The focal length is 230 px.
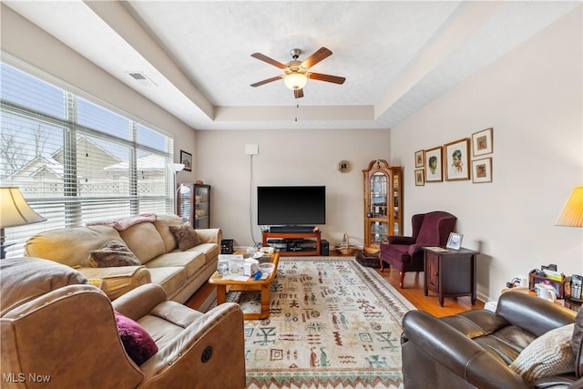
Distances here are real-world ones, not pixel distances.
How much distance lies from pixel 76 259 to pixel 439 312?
3363mm

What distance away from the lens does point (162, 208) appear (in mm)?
3789

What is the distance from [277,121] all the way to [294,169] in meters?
1.06

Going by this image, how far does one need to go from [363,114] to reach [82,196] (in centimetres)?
423

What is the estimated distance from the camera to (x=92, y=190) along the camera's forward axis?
98.0 inches

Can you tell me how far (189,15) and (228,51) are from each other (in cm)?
56

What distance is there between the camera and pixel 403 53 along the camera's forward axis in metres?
2.64

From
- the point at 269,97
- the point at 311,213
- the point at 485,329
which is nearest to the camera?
the point at 485,329

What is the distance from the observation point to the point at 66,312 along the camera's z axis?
2.16ft

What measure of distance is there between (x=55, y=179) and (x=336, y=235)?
4.26 m

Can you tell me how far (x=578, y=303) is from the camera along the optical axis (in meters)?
1.57

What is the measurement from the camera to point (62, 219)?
2168mm

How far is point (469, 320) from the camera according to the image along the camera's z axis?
4.80 feet

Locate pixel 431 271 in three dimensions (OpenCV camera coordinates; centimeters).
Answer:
(160, 87, 265)

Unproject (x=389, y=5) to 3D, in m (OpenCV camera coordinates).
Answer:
(0.83, -1.60, 1.96)

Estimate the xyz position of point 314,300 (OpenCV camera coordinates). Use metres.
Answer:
(0.26, 1.19, 2.60)

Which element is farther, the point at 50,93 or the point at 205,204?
the point at 205,204

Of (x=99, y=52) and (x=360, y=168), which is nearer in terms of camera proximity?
(x=99, y=52)

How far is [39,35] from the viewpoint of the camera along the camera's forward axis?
1.88 metres

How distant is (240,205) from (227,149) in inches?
47.1

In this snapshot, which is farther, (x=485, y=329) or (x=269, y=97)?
(x=269, y=97)

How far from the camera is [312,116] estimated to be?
427 cm

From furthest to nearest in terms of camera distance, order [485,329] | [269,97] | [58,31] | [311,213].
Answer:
[311,213] → [269,97] → [58,31] → [485,329]
